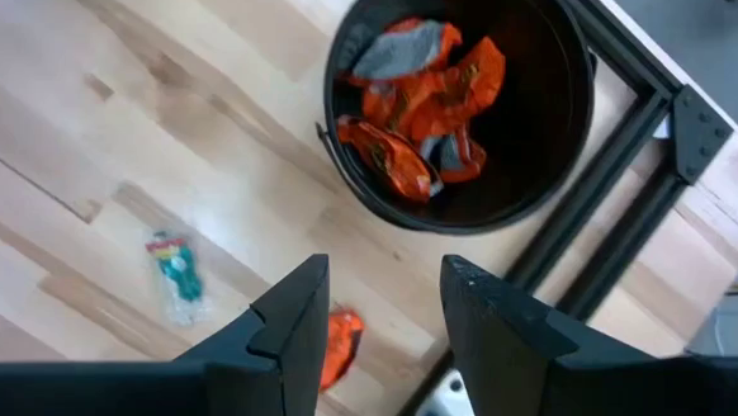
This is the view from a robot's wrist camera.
depth of the spot at <719, 114>
(Unit: mm)
roughly 347 mm
Between the spot at <585, 288> and the spot at <263, 312>, which is nearer the lens?
the spot at <263, 312>
which one is more distant the spot at <724, 4> or the spot at <126, 132>
the spot at <724, 4>
The spot at <20, 331> — depth in mm?
roughly 285 mm
In the actual world, the spot at <724, 4> is how far from the spot at <126, 132> in mm?
roughly 1783 mm
I want to know how far the spot at <344, 213> is from the camera. (Unit: mm)
roughly 321 mm
Could you work out the distance between the spot at <719, 114> and the spot at <263, 312> in mm?
roughly 424 mm
